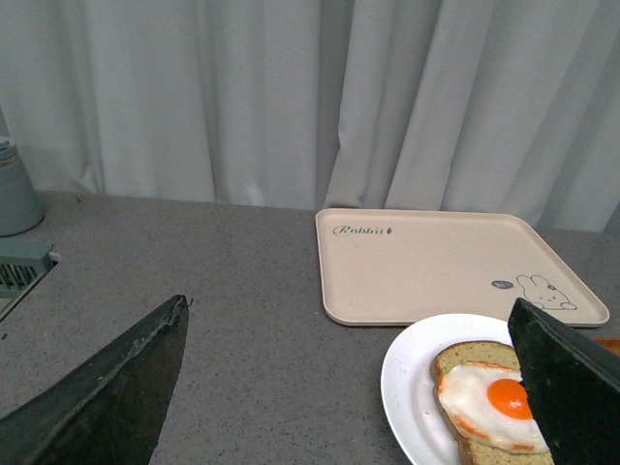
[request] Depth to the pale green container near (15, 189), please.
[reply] I'd estimate 22.0 in.
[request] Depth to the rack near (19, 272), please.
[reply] I'd estimate 20.8 in.
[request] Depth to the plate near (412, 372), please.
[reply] I'd estimate 15.5 in.
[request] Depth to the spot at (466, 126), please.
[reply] I'd estimate 23.8 in.
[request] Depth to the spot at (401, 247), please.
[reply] I'd estimate 24.0 in.
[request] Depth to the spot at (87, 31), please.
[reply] I'd estimate 21.2 in.
